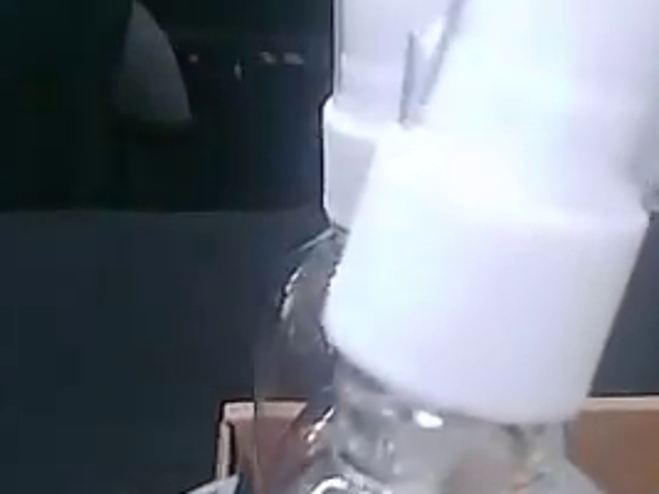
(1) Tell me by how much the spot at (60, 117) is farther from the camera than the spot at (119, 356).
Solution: 28 cm
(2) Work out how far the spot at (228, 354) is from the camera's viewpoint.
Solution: 36 cm
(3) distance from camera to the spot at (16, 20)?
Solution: 59 cm
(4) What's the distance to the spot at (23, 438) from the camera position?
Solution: 31 cm
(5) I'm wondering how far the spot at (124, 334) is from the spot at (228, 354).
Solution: 3 cm
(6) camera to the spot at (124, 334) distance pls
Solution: 37 cm
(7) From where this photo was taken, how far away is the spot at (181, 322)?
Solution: 38 cm
